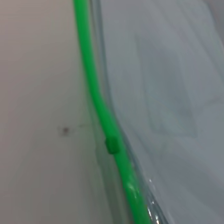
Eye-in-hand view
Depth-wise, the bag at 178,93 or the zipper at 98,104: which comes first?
The zipper is the nearer one.
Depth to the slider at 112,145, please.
The slider at 112,145 sits about 22.2 cm away.
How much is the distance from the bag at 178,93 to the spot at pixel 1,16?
That's roughly 17.6 cm.
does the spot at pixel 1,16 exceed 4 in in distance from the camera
yes
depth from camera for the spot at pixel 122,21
28.6 cm.
